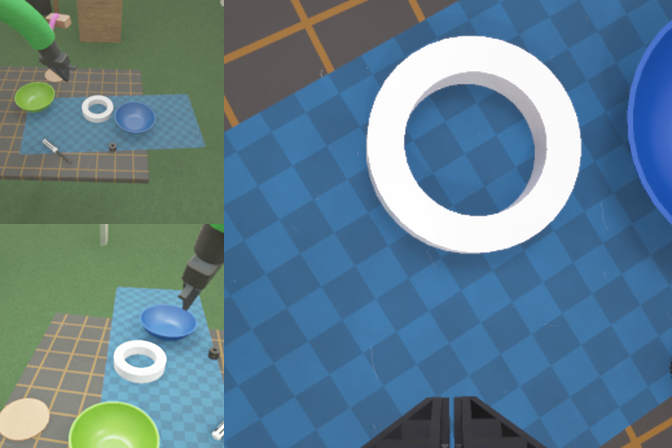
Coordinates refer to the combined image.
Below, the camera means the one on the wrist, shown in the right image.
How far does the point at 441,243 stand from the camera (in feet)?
1.138

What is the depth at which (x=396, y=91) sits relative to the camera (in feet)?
1.144

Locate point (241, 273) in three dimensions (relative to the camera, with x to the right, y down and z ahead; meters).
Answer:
(-0.108, 0.026, 0.354)

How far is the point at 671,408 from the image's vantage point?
38.5 cm

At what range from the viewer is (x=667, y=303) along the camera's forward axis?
1.274ft

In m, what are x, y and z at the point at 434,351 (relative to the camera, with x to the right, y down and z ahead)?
(-0.007, 0.069, 0.367)

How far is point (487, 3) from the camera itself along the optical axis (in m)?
0.384

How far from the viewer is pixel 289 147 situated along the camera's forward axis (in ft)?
1.189

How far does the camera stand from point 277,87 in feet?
1.194

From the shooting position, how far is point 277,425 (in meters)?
0.352

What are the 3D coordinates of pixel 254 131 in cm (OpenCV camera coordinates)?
(-10.2, -4.9, 36.0)

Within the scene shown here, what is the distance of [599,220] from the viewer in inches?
15.18
